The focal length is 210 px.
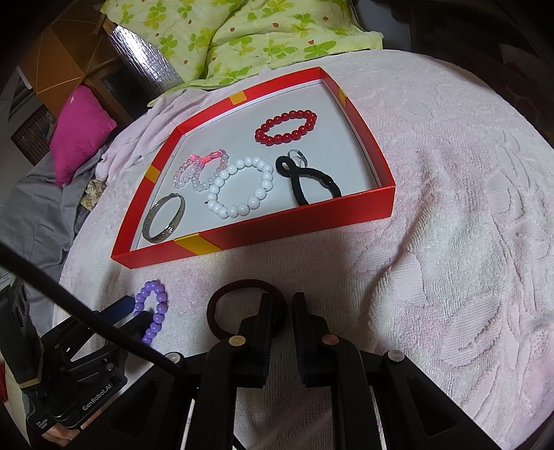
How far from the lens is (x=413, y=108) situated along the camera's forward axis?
17.4cm

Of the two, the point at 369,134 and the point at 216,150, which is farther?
the point at 216,150

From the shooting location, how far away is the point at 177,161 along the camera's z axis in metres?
0.278

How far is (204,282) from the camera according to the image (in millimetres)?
155

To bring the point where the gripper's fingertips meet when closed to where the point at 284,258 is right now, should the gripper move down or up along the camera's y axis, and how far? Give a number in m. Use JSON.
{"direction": "up", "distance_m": 0.027}

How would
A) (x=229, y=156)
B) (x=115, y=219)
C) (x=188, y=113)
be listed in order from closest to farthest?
(x=229, y=156) → (x=115, y=219) → (x=188, y=113)

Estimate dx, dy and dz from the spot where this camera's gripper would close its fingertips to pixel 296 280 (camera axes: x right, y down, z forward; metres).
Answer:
(0.009, -0.014, 0.001)

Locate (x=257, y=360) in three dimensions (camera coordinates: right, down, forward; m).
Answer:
(-0.009, 0.043, 0.069)

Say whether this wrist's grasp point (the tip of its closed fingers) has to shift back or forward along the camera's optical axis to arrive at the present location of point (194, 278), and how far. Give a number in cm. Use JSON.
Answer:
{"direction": "forward", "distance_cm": 3.1}

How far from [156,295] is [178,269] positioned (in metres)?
0.032

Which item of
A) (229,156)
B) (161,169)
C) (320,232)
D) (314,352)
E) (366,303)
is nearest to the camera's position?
(314,352)

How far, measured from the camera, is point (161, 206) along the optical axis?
229 millimetres

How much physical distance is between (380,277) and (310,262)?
45 millimetres

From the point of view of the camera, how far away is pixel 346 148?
6.52 inches

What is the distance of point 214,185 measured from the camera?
0.623ft

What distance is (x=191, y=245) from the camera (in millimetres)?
150

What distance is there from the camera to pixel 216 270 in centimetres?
15.6

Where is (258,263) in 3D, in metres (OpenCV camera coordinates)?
(-0.015, 0.014, 0.145)

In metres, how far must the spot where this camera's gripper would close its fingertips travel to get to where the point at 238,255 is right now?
0.049

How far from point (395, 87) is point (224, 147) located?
255 mm

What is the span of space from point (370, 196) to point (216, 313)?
0.124 meters

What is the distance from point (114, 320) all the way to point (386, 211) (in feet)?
0.831

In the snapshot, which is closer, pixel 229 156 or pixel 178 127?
pixel 229 156

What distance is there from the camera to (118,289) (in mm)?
206

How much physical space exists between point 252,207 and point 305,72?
0.247 m

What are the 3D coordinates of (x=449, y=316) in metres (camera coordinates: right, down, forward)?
(0.093, 0.040, 0.085)

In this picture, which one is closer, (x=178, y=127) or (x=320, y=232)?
(x=320, y=232)
